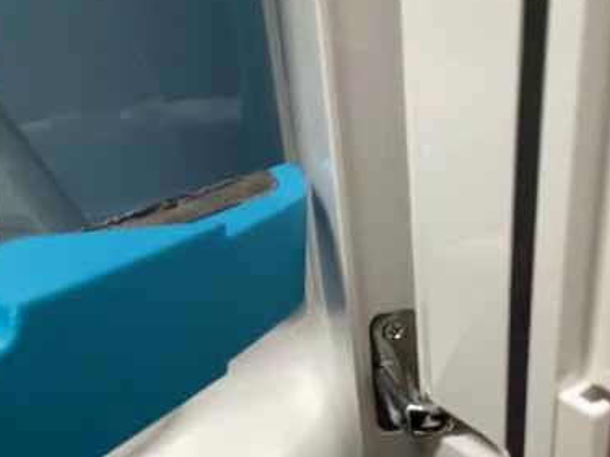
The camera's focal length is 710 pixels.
Along the camera's viewing axis, the surface at [387, 345] is 16 cm out.
The distance between the lens and the surface at [539, 127] is 11 cm.
Relative to the camera, the metal latch near [405, 391] is deeper than the surface at [524, 7] by 6 cm.
The surface at [444, 361] is at a depth of 15 cm.
The camera sees the surface at [505, 452] at a depth of 14 cm.
Between the metal latch near [405, 391] and the surface at [524, 7], the distance is 9 cm.
In camera coordinates, the surface at [226, 410] has a depth of 21 cm.
